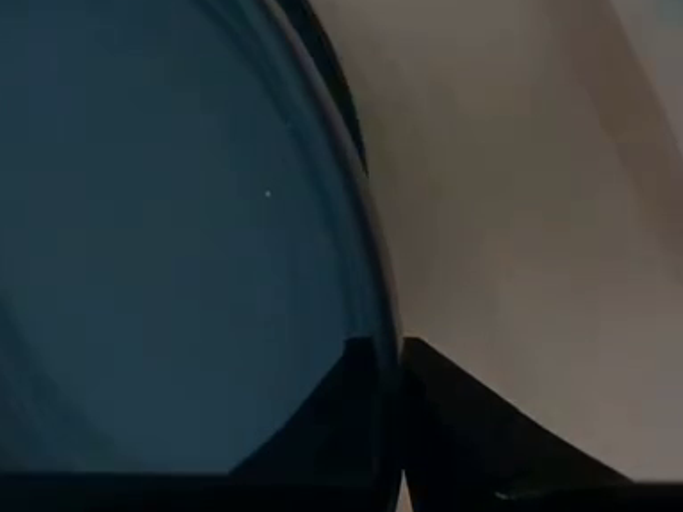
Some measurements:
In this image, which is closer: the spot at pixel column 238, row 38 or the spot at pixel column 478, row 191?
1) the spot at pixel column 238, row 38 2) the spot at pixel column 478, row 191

1

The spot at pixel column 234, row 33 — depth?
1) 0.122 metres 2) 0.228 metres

1

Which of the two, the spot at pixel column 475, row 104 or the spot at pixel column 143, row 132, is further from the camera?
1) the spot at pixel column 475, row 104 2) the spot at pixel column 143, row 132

1

